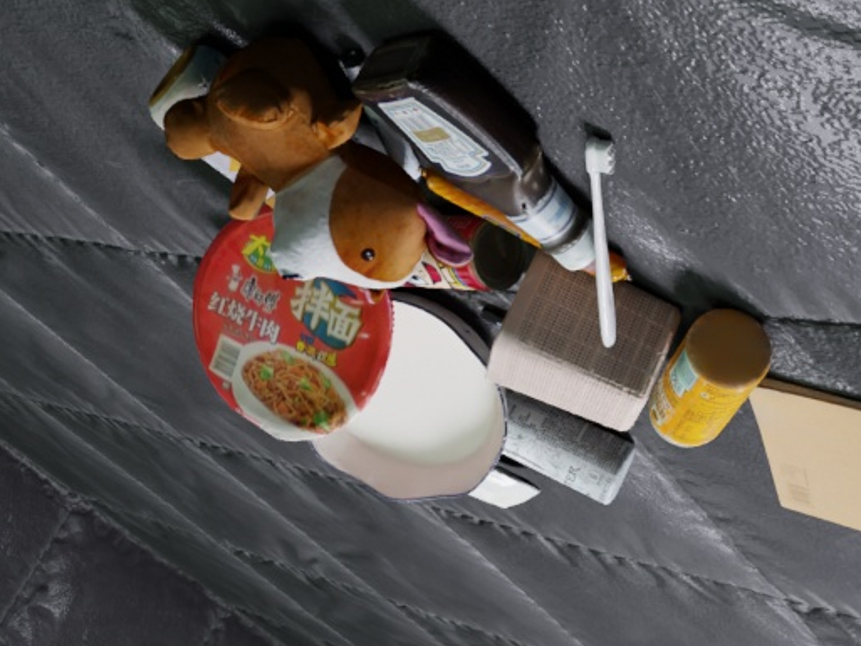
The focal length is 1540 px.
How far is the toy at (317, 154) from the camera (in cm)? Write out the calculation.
Edge pixels: (227, 58), (402, 285)
True span parallel to the image plane ~ 18.9 cm
Span in the image = sqrt((402 - 227)**2 + (285 - 58)**2) = 287 px
Depth = focal length * true span / span in the image = 1540 * 18.9 / 287 = 101.4 cm
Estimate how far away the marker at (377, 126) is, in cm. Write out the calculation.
Edge pixels: (363, 57), (419, 182)
True span parallel to the image plane ~ 9.2 cm
Span in the image = sqrt((419 - 363)**2 + (182 - 57)**2) = 137 px
Depth = focal length * true span / span in the image = 1540 * 9.2 / 137 = 103.4 cm
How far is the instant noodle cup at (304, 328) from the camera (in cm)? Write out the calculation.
Edge pixels: (195, 274), (375, 392)
True span parallel to the image plane ~ 17.5 cm
Span in the image = sqrt((375 - 195)**2 + (392 - 274)**2) = 215 px
Depth = focal length * true span / span in the image = 1540 * 17.5 / 215 = 125.3 cm
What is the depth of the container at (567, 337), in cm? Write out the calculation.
Edge pixels: (506, 313), (661, 372)
True span parallel to the image plane ~ 11.7 cm
Span in the image = sqrt((661 - 506)**2 + (372 - 313)**2) = 166 px
Depth = focal length * true span / span in the image = 1540 * 11.7 / 166 = 108.5 cm
